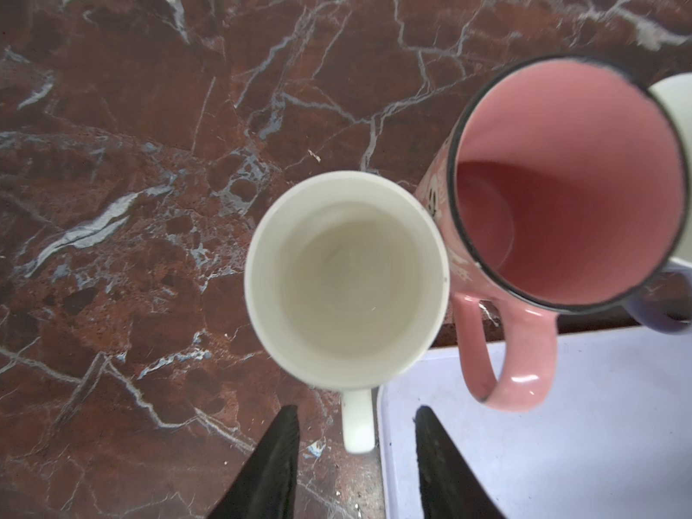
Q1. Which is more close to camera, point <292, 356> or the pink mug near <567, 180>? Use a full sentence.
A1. Between the pink mug near <567, 180> and point <292, 356>, the nearer to the camera turns out to be point <292, 356>.

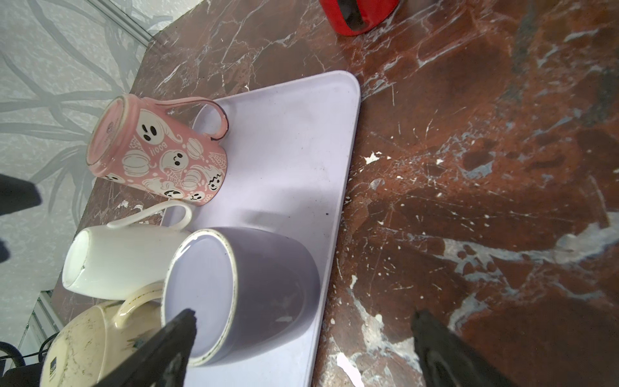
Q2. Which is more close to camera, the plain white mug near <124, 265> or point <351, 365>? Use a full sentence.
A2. Between point <351, 365> and the plain white mug near <124, 265>, the nearer to the camera turns out to be point <351, 365>.

